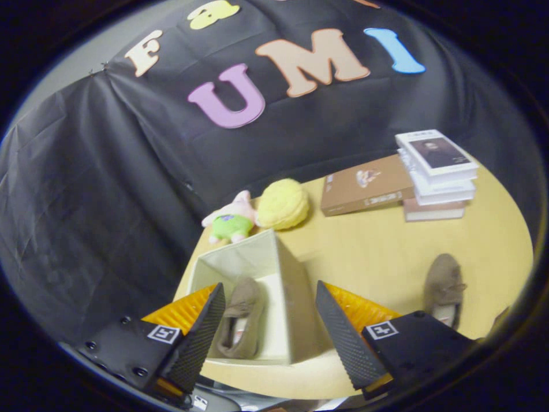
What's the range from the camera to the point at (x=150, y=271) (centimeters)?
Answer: 77.9 centimetres
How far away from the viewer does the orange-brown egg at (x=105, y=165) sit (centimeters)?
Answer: I can't answer that: there isn't an orange-brown egg in the photo.
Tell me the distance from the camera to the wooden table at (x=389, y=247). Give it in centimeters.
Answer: 37.1 centimetres
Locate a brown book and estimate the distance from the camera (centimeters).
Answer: (x=366, y=186), 48.2 centimetres
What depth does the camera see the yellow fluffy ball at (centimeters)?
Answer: 53.0 centimetres
